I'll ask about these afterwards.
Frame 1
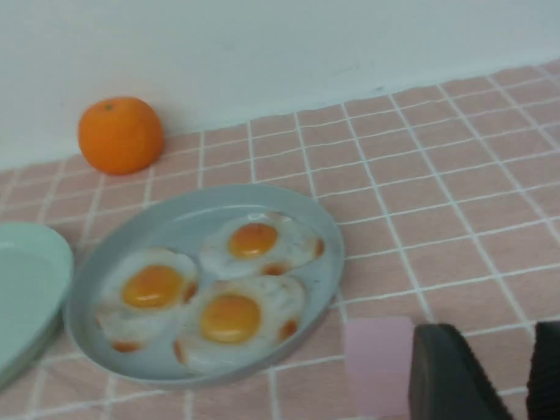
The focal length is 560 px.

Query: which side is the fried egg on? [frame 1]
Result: Left.
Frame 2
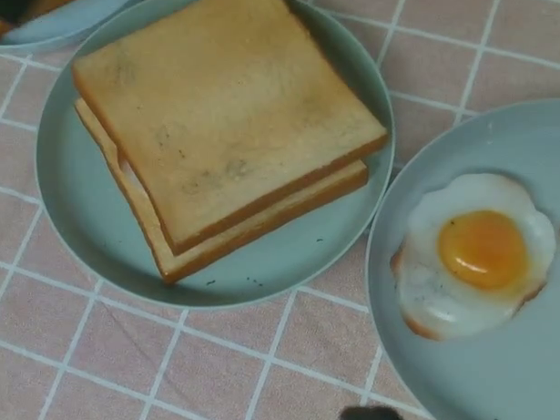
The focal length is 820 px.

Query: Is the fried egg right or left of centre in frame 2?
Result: Right.
